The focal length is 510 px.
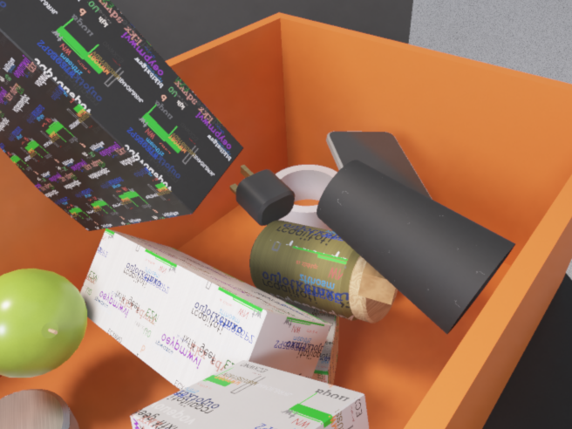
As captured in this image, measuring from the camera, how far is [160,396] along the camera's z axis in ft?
1.56

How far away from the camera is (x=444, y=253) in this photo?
0.29 m

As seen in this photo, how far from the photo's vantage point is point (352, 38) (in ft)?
1.85

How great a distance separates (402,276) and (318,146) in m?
0.40

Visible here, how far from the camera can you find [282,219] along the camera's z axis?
2.024 ft

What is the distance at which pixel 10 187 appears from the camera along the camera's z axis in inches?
17.20

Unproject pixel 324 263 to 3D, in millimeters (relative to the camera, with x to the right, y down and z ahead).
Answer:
(31, 39, 402)

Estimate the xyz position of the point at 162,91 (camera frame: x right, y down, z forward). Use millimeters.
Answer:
(-74, -74, 313)

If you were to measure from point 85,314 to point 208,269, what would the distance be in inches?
3.98

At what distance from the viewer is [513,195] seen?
53.3 centimetres

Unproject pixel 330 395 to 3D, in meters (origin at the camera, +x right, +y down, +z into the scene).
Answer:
(0.021, 0.088, 0.245)

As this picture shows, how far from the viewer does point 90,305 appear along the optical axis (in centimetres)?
42.6

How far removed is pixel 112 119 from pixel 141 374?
29.1cm

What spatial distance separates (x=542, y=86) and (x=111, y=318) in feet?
1.38

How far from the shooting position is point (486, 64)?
0.49 m

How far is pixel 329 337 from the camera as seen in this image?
0.42 m
